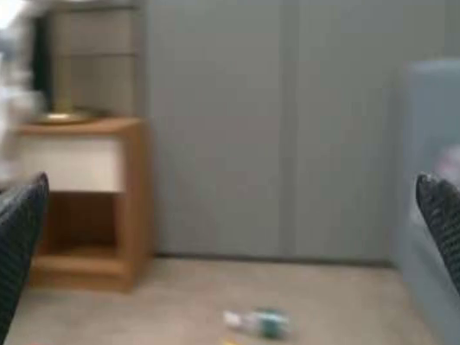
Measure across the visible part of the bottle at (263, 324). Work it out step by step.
Physical span ≈ 19.1 cm
Opposite edges: (224, 324), (288, 324)
Span in the image = 288 - 224 = 64 px
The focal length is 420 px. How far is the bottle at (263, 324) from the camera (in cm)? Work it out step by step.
Distance = focal length · physical span / span in the image = 420 · 19.1 / 64 = 125.3 cm
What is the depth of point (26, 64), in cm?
152.2
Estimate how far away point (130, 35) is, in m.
1.593
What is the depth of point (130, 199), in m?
1.445
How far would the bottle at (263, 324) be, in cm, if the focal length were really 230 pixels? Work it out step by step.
Distance = focal length · physical span / span in the image = 230 · 19.1 / 64 = 68.6 cm
